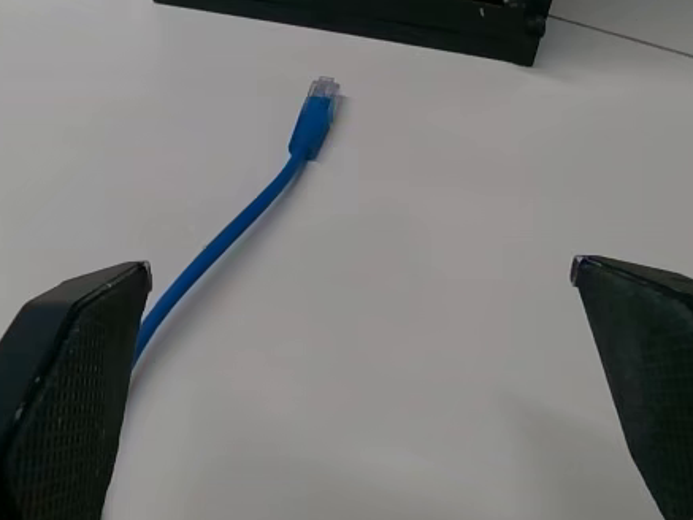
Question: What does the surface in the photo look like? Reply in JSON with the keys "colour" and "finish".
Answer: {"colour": "white", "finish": "smooth"}

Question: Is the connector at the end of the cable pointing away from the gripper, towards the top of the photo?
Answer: Yes, the connector points towards the top of the photo.

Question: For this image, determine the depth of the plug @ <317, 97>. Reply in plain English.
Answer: It's 24.9 cm away.

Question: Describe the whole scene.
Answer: A blue cable with a clear plastic connector lies on a pale surface, running up from behind the left gripper finger. Two dark, textured gripper fingers come in from the left and right edges. Part of a black object is visible at the top, with a thin dark line to its right.

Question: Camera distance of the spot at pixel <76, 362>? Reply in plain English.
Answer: Roughly 7.1 cm.

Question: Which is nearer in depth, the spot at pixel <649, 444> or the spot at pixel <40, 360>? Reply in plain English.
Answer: The spot at pixel <40, 360>, I think.

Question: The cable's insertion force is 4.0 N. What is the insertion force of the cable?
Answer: The cable's insertion force is 4.0 N.

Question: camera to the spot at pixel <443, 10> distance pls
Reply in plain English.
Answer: 27.2 cm, roughly.

